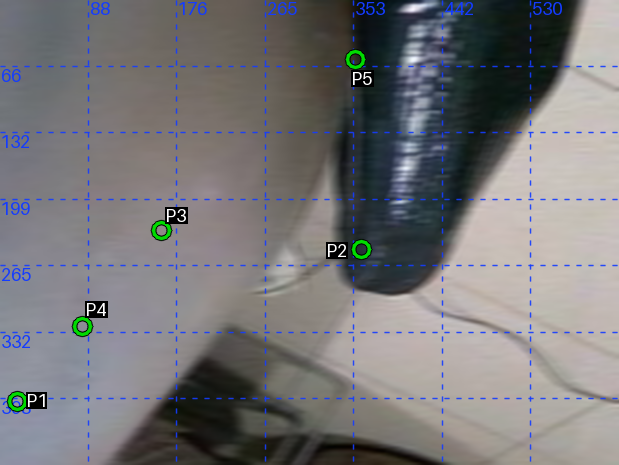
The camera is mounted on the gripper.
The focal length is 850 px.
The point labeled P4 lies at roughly 6.1cm from the camera.
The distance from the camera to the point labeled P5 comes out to 6.5cm.
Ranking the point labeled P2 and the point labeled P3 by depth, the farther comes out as the point labeled P2.
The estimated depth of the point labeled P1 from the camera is 5.9cm.
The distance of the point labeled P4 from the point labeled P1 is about 0.7cm.
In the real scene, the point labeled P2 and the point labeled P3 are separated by 2.9cm, point to point.
